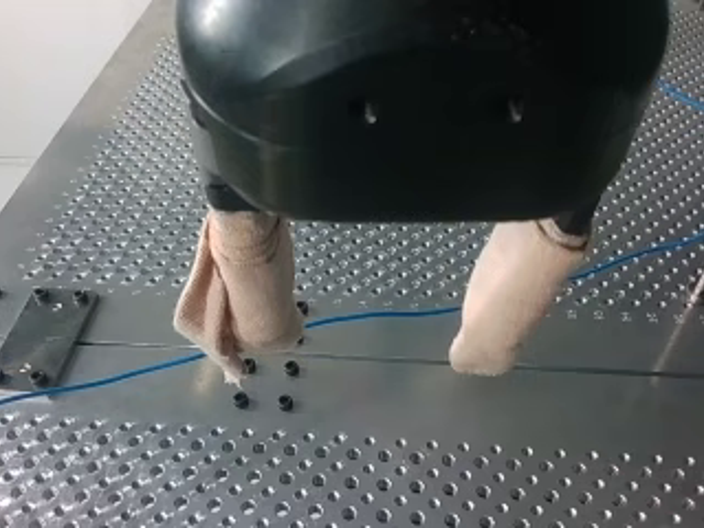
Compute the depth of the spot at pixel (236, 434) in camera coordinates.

About 43.0 cm.

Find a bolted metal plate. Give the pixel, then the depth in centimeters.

(38, 339), 48.4 cm

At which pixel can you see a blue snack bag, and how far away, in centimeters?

Blue snack bag not visible.

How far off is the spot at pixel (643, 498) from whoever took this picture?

About 39.8 cm.

